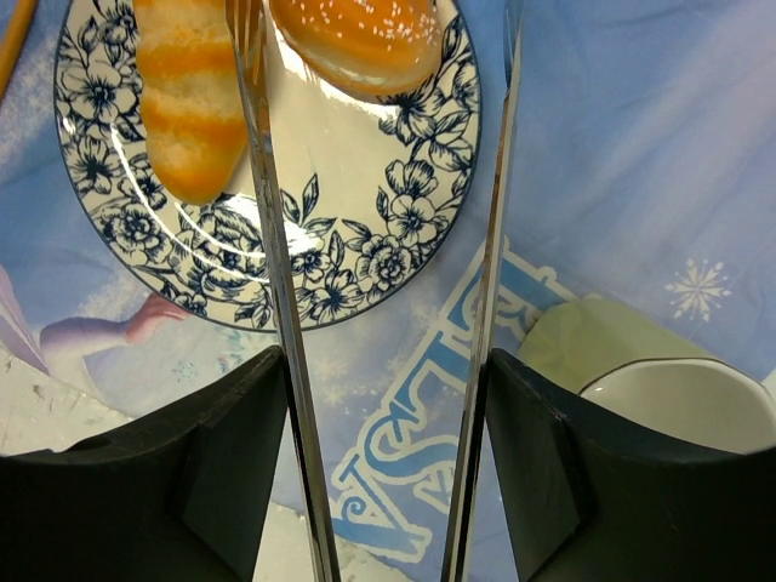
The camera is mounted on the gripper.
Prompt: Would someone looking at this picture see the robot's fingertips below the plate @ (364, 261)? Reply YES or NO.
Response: YES.

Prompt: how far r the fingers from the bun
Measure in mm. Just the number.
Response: 133

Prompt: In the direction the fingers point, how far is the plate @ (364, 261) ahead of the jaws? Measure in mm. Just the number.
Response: 99

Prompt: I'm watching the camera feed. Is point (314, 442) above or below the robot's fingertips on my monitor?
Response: Below.

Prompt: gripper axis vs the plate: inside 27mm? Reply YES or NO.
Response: NO.

